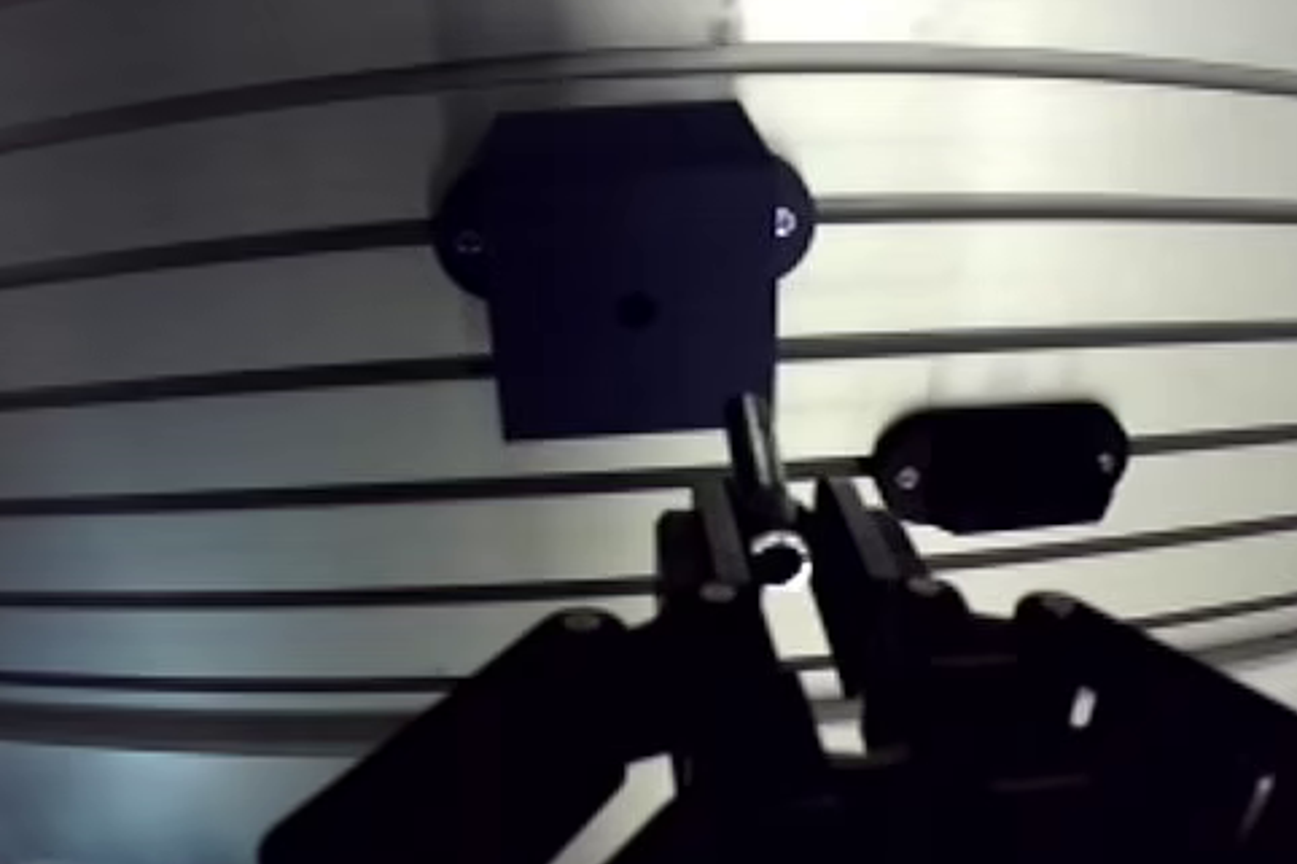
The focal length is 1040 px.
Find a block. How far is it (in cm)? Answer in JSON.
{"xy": [628, 267], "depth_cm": 25.6}
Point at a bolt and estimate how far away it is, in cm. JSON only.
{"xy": [754, 456], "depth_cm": 18.8}
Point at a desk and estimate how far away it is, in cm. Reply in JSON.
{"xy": [130, 415], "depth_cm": 35.8}
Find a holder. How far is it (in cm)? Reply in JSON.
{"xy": [996, 464], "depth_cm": 35.1}
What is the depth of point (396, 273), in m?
0.332
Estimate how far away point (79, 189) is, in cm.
31.1
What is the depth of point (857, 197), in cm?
32.5
